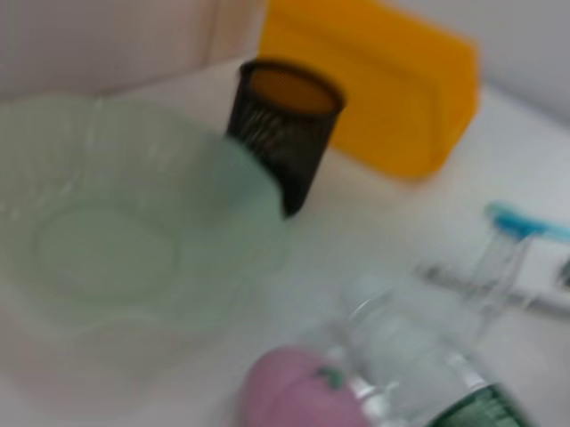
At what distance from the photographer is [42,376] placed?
0.949 ft

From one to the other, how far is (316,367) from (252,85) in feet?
0.67

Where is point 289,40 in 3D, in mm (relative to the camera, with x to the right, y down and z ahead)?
(10, -167, 517)

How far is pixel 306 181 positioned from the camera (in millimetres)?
437

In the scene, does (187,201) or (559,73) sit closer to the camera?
(187,201)

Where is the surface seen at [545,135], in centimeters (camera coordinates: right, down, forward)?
(37.9, -11.4, 78.0)

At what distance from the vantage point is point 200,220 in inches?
15.42

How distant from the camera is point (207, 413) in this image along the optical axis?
30.1 cm

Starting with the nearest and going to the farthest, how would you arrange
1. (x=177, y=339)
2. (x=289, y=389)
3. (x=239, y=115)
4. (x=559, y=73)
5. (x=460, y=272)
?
(x=289, y=389), (x=177, y=339), (x=239, y=115), (x=460, y=272), (x=559, y=73)

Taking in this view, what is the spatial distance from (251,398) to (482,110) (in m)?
0.64

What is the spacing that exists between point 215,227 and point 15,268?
0.13m

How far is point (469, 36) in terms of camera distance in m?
0.84

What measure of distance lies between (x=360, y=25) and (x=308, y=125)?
0.876 feet

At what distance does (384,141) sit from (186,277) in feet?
0.76

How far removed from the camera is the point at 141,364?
0.31 metres

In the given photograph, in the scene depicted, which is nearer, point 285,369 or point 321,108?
point 285,369

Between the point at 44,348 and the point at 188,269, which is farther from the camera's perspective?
the point at 188,269

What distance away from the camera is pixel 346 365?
352 mm

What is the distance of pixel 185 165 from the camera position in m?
0.40

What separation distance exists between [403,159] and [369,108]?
55 mm

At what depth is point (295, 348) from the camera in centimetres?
35.2

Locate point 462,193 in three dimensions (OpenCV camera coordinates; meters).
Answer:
(0.194, -0.024, 0.577)

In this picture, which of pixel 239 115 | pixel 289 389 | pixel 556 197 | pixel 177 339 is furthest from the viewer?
pixel 556 197
